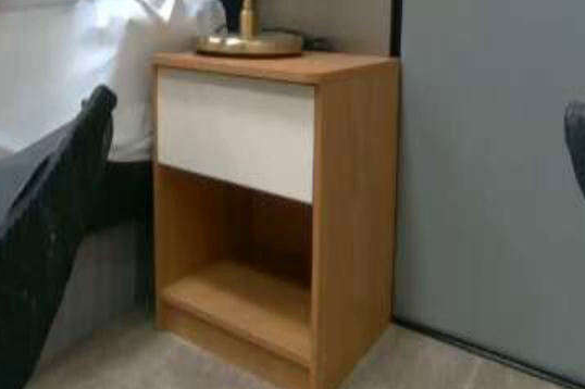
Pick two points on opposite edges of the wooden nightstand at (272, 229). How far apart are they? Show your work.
Actual span ≈ 47.0 cm
Edges: (156, 227), (394, 232)
Apparent span = sqrt((394 - 156)^2 + (232 - 227)^2) = 238 px
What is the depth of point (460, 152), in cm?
97.7
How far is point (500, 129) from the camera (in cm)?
93.2
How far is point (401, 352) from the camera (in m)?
0.990
